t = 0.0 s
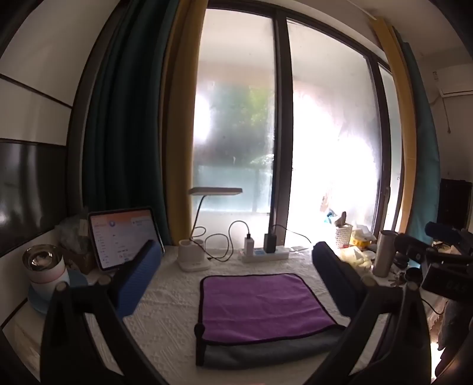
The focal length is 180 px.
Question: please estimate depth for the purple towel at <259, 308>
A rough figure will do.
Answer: 36cm

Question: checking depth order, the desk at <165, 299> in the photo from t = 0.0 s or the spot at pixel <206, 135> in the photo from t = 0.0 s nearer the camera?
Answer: the desk at <165, 299> in the photo from t = 0.0 s

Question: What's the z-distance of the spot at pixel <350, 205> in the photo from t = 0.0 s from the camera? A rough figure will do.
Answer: 93cm

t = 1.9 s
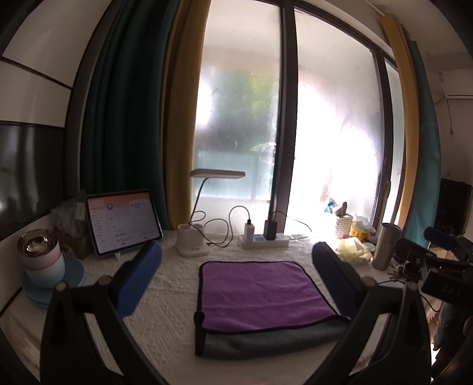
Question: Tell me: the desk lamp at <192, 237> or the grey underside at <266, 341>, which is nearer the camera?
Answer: the grey underside

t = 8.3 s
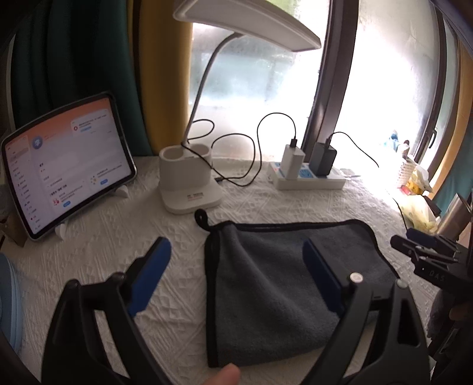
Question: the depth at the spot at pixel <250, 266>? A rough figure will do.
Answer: 20cm

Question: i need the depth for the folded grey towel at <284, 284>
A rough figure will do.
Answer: 19cm

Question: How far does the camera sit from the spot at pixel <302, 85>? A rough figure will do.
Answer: 44cm

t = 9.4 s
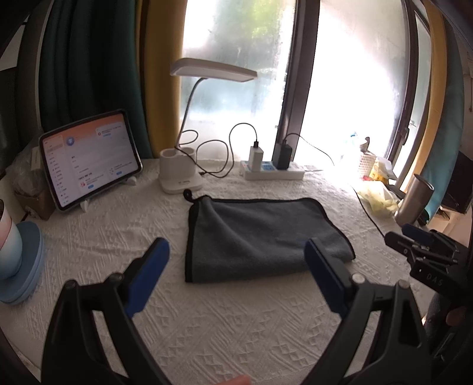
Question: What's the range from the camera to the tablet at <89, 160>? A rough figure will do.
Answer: 30cm

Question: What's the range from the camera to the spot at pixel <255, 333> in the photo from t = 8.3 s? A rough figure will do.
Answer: 14cm

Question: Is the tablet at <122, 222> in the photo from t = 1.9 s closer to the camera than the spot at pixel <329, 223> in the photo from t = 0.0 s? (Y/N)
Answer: Y

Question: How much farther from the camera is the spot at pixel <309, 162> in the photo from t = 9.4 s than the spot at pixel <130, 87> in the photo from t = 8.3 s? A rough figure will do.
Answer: 38cm

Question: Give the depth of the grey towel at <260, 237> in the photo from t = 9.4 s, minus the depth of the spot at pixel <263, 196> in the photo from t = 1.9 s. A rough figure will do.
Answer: -54cm

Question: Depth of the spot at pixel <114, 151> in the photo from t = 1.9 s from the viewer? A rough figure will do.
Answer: 52cm

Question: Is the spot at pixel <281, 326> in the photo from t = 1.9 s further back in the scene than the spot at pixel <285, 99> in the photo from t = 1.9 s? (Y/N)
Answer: N

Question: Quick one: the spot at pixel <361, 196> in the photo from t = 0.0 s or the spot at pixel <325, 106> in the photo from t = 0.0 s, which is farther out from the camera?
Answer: the spot at pixel <361, 196> in the photo from t = 0.0 s

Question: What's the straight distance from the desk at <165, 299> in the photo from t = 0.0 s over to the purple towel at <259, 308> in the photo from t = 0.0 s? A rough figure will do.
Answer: 23cm

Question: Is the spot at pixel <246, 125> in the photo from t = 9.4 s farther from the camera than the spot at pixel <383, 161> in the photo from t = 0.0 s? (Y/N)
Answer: N

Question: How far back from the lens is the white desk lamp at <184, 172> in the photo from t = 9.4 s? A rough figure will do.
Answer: 42cm

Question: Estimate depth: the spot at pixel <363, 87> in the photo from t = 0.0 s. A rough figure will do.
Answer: 85cm

